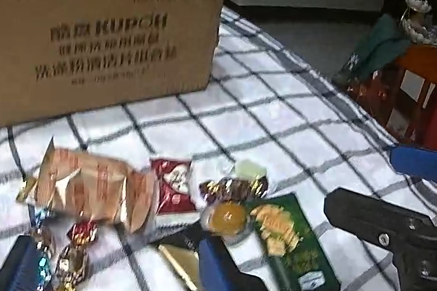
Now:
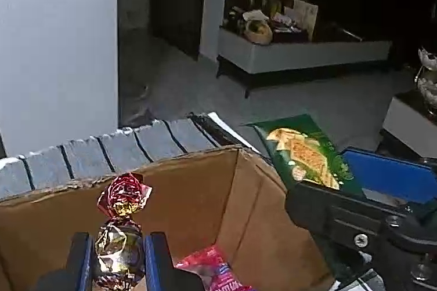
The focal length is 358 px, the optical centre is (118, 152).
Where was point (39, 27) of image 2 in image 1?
out of view
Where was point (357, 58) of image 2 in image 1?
[350, 5]
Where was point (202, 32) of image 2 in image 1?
out of view
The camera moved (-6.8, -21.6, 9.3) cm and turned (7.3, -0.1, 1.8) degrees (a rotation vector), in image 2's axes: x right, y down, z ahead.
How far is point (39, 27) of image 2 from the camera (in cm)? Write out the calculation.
Match in image 1: out of view, so can't triangulate
Estimated depth: about 120.2 cm
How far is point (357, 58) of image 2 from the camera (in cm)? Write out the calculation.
Match in image 1: (350, 5)
Lens distortion: too large to triangulate
Estimated depth: about 251.9 cm
